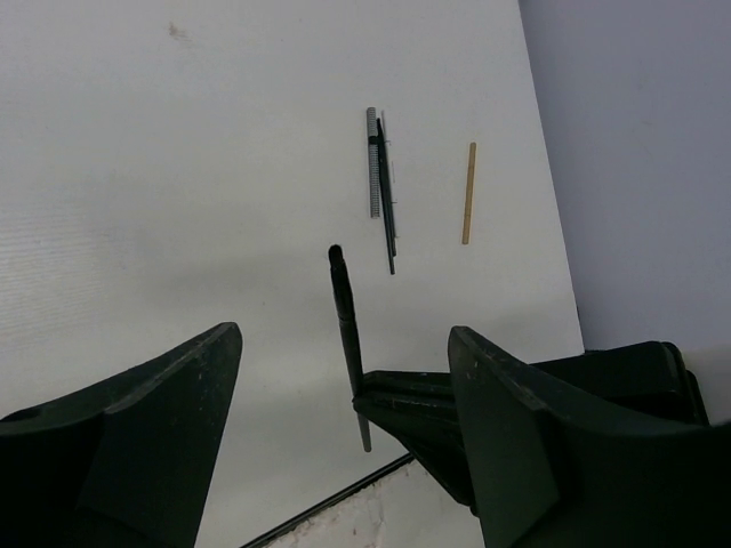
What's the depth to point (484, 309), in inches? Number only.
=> 23.7
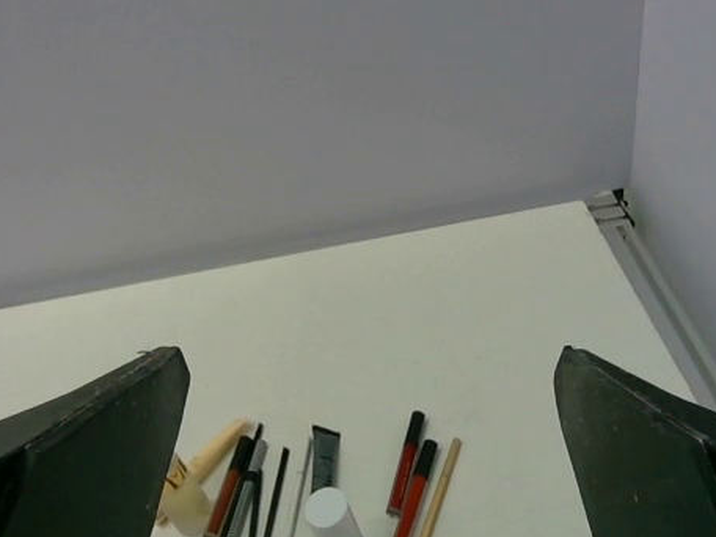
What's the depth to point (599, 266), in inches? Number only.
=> 27.3
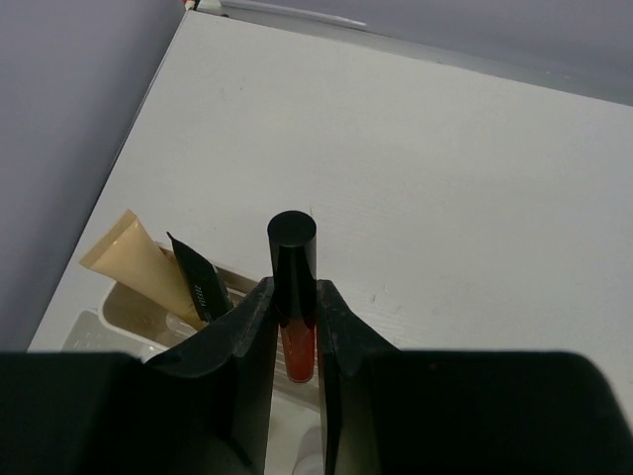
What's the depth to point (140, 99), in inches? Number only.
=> 15.5
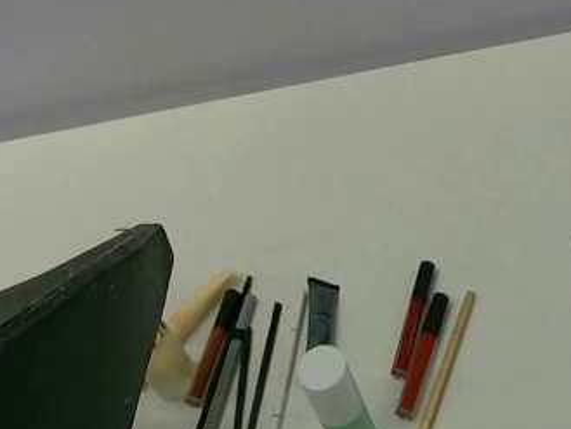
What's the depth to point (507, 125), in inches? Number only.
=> 26.0
